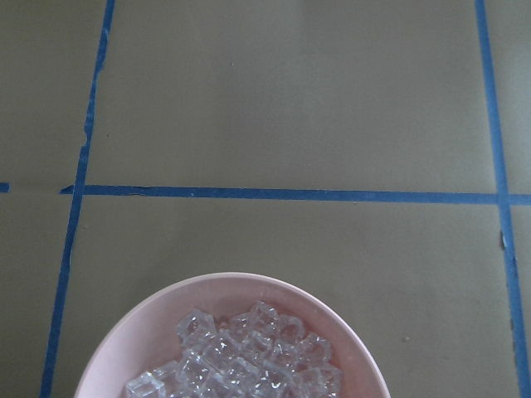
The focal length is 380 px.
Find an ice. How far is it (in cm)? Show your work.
Location: (144, 385)
Edges: (126, 384), (163, 384)
Apparent size = 163 - 126 = 37 px
Real size ≈ 2.7 cm
Depth = focal length · real size / apparent size = 380 · 2.7 / 37 = 27.7 cm
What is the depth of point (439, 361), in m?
0.324
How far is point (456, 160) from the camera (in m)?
0.365
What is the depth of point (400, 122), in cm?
37.7
